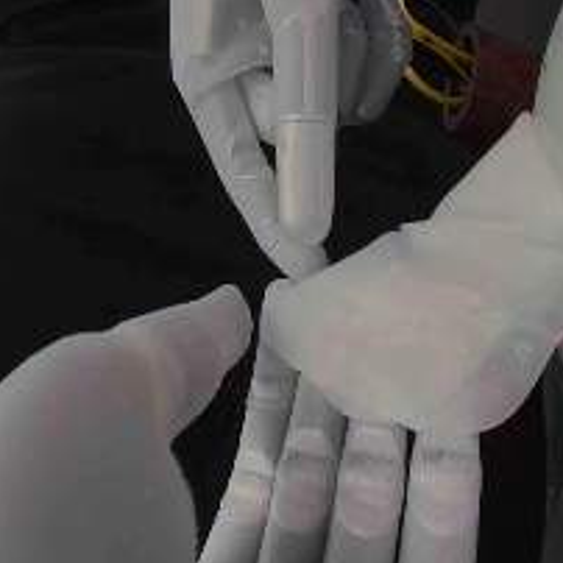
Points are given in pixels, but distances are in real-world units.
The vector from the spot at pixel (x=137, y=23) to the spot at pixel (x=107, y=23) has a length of 4.6 in.
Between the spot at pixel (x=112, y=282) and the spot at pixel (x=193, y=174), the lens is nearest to the spot at pixel (x=112, y=282).
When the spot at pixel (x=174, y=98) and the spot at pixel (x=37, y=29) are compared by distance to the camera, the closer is the spot at pixel (x=174, y=98).
